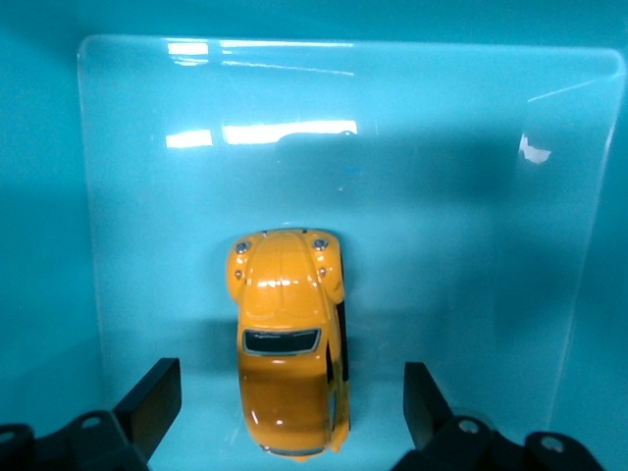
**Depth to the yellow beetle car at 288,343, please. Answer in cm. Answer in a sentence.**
In this image, the depth of the yellow beetle car at 288,343 is roughly 14.6 centimetres.

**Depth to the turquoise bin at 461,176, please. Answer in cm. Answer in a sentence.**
In this image, the depth of the turquoise bin at 461,176 is roughly 15.8 centimetres.

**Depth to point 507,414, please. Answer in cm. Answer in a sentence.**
In this image, the depth of point 507,414 is roughly 17.9 centimetres.

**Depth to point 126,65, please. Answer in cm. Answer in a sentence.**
In this image, the depth of point 126,65 is roughly 15.8 centimetres.

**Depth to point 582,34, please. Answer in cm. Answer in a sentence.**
In this image, the depth of point 582,34 is roughly 13.5 centimetres.

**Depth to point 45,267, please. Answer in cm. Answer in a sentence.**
In this image, the depth of point 45,267 is roughly 15.0 centimetres.

